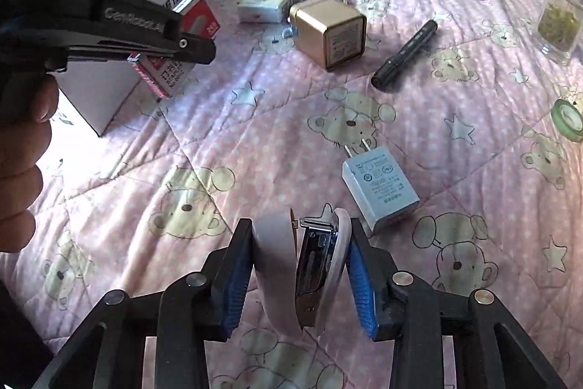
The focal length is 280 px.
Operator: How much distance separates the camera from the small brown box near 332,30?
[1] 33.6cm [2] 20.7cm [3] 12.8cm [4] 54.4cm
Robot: 2
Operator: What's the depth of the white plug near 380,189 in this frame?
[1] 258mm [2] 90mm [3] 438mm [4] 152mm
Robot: 4
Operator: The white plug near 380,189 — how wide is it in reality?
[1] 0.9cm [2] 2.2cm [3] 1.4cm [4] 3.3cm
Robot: 4
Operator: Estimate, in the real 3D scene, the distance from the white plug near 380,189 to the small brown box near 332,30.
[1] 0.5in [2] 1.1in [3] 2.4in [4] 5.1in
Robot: 4
